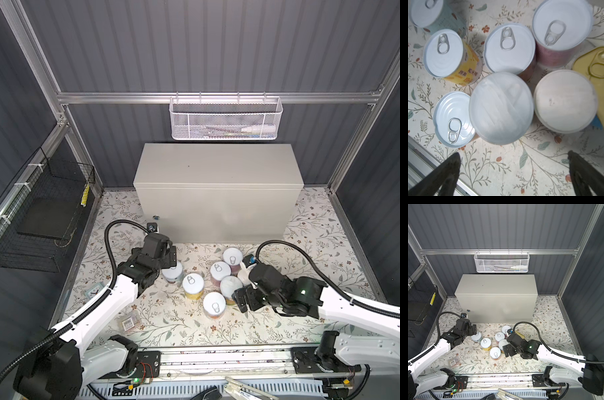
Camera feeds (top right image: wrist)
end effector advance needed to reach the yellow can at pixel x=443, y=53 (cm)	12.5
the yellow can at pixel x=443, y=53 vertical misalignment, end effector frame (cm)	6.5 up
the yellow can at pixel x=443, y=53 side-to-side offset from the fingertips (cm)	11.1 left
